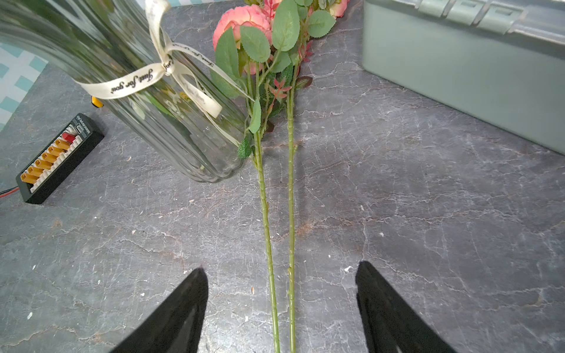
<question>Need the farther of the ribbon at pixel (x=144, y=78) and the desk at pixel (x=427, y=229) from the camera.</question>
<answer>The desk.</answer>
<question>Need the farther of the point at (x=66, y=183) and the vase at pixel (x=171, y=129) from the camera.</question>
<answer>The point at (x=66, y=183).</answer>
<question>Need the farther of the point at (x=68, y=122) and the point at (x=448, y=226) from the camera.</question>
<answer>The point at (x=68, y=122).</answer>
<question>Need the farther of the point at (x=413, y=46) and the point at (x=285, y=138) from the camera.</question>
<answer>The point at (x=285, y=138).</answer>
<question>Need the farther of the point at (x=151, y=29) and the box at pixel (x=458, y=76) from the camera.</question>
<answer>The box at pixel (x=458, y=76).</answer>
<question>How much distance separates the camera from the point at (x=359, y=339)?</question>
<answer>17.7 centimetres.</answer>
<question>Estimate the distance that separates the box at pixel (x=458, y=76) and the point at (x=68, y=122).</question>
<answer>61.3 centimetres.</answer>
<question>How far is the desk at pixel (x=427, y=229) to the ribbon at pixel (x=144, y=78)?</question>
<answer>26.9 centimetres.</answer>
